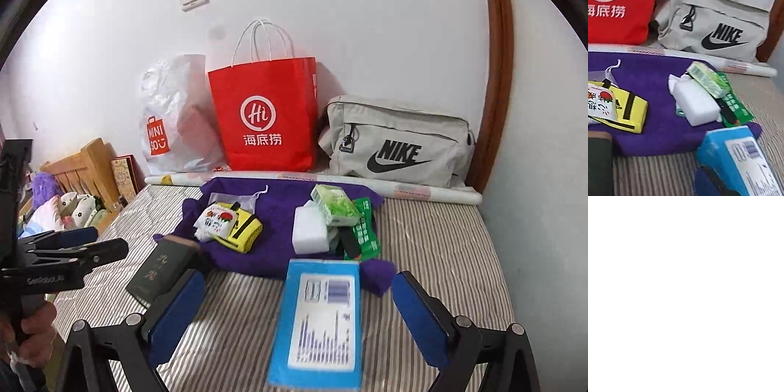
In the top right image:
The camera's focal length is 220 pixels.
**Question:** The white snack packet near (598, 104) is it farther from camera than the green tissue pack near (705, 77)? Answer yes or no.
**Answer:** no

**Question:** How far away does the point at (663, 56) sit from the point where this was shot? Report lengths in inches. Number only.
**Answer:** 18.3

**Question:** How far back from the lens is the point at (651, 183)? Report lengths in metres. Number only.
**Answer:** 0.290

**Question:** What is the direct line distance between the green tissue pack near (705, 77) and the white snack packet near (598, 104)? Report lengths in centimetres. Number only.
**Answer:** 18.5

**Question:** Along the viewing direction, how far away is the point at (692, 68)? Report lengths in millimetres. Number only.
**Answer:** 390

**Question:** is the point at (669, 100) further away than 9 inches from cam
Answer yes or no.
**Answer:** yes

